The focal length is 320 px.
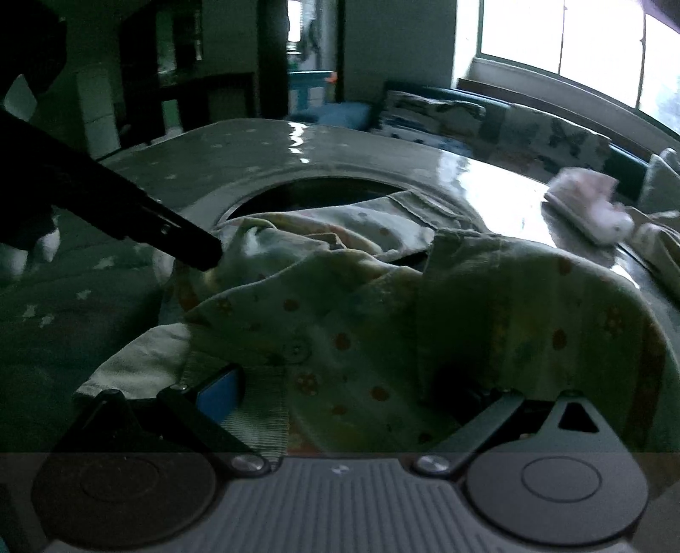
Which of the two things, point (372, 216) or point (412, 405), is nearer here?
point (412, 405)

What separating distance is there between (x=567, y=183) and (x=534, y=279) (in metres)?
0.349

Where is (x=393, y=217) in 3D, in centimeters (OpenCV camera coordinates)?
(4.6, -6.8, 26.8)

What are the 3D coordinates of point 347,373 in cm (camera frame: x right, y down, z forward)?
(0.3, 3.4, 13.5)

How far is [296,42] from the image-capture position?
2853mm

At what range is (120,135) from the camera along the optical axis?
3.165m

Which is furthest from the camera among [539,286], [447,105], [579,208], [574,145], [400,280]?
[447,105]

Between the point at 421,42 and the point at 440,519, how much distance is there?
7.110ft

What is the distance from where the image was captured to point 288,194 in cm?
34.3

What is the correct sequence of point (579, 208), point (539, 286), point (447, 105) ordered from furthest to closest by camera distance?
point (447, 105)
point (579, 208)
point (539, 286)

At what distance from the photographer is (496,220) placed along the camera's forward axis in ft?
1.010

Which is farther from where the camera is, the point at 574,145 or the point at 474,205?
the point at 574,145

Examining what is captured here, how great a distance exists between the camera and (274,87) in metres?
2.288

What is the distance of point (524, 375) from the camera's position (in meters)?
0.107

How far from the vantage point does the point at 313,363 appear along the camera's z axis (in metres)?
0.138

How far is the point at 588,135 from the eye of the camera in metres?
1.080

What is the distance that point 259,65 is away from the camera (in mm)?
2079

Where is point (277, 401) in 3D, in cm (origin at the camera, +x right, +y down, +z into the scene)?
(-2.8, 4.7, 13.2)

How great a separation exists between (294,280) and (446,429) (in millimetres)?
95

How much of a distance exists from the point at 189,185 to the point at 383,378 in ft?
1.215

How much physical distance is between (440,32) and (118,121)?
4.060 meters

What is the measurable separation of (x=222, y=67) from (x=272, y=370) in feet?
10.294
